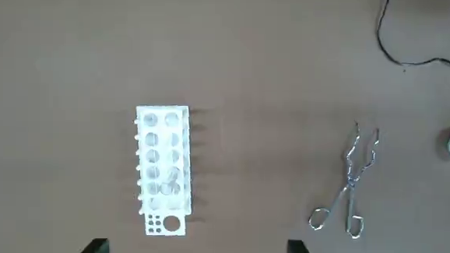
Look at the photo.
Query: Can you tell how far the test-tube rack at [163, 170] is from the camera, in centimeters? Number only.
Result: 50.9
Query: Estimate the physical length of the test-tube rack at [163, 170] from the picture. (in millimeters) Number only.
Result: 226
